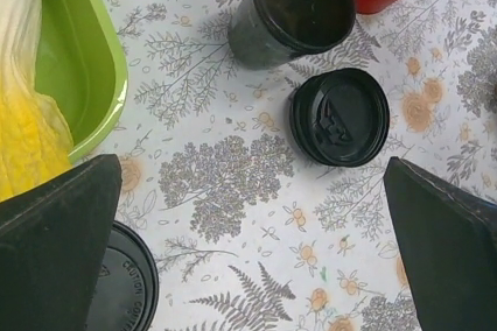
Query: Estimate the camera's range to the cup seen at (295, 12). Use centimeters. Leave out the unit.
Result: 41.4
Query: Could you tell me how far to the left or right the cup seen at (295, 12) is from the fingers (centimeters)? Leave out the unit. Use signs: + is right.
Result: 3.5
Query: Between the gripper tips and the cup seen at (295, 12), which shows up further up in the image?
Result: the cup seen at (295, 12)
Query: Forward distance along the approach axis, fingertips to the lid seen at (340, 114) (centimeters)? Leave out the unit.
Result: 19.5
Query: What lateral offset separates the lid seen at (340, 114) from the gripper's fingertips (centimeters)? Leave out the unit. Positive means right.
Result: 7.9
